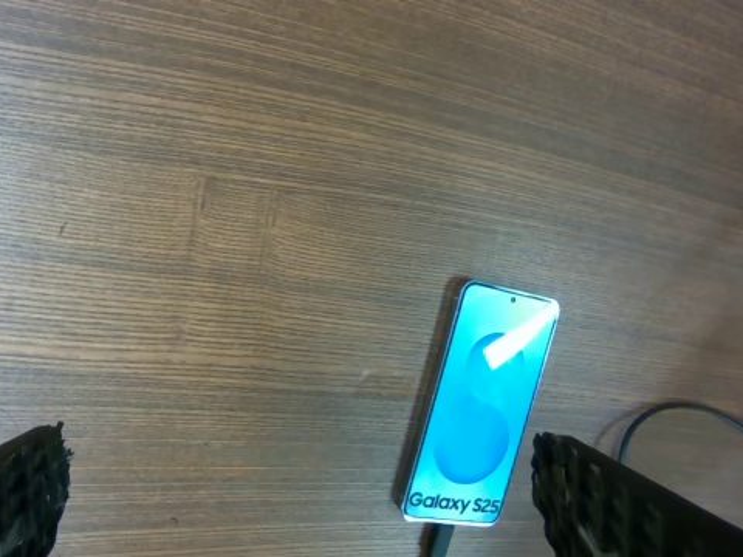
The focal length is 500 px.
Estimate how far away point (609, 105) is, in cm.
30.7
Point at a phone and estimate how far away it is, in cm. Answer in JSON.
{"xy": [503, 324], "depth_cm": 29.5}
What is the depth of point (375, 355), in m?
0.28
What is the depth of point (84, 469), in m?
0.25
